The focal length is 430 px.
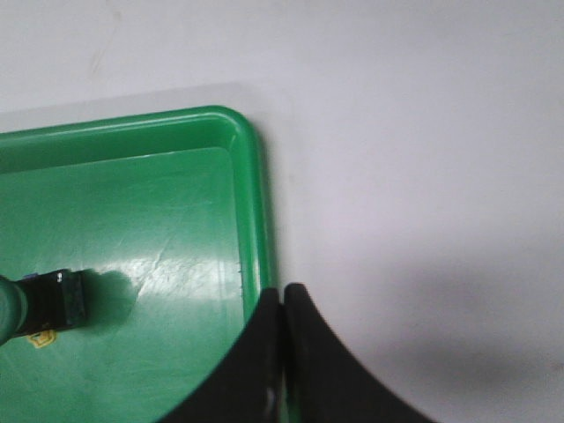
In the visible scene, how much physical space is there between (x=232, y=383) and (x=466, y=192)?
25.8 centimetres

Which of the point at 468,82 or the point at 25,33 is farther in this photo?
the point at 25,33

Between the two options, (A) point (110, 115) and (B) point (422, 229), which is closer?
(B) point (422, 229)

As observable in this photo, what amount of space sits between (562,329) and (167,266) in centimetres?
25.4

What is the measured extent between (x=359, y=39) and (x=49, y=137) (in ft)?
0.73

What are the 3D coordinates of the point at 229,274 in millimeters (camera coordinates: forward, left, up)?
(288, 33, -49)

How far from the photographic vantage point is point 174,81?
0.32 metres

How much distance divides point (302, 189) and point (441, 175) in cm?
9.4

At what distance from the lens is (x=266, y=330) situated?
0.291ft

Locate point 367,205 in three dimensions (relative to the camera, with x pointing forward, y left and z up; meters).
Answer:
(0.292, -0.060, -0.003)

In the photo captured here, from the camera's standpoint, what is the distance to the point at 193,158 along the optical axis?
305 mm

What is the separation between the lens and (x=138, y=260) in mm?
295

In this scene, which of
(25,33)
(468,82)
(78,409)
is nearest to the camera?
(78,409)

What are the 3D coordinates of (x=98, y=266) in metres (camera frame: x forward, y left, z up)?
(0.296, 0.123, -0.044)

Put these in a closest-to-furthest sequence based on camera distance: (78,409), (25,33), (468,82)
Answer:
(78,409) < (468,82) < (25,33)

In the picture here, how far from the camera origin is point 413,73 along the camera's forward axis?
1.008 feet

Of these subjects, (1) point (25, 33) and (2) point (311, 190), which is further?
(1) point (25, 33)

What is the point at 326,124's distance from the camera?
304 mm

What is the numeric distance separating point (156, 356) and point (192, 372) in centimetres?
2.6

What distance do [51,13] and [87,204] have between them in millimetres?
154

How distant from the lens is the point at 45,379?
0.932ft

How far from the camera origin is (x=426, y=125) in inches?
11.81

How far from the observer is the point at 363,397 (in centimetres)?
6.6
